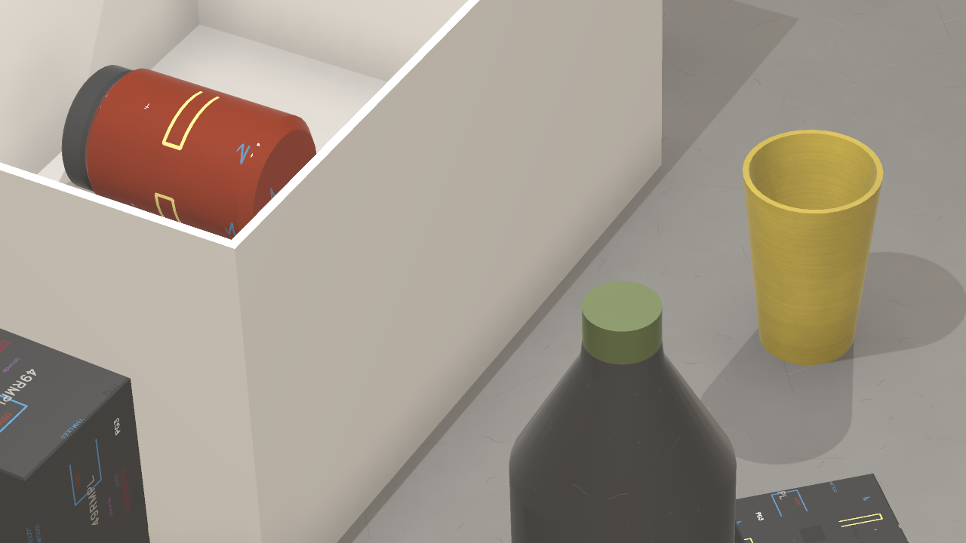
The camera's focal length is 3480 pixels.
Operator: Tell me the distance from the viewpoint to the jar at pixel column 180, row 148.
Robot: The jar at pixel column 180, row 148 sits about 1.80m away.
Operator: Compute the depth of the spot at pixel column 902, row 234 in camera coordinates.
Robot: Somewhere near 1.83m.
Operator: From this vantage point, how far off is the spot at pixel column 69, row 455?
Robot: The spot at pixel column 69, row 455 sits about 1.40m away.
Operator: Checking: how far is the spot at pixel column 297, row 257 from my camera right now?
Robot: That's 1.53m.
Operator: What distance is the cup at pixel column 810, row 240 from the camera at?
Robot: It's 1.69m away.
Operator: does the camera sit more than 1.3m from the spot at pixel column 598, row 108
Robot: yes
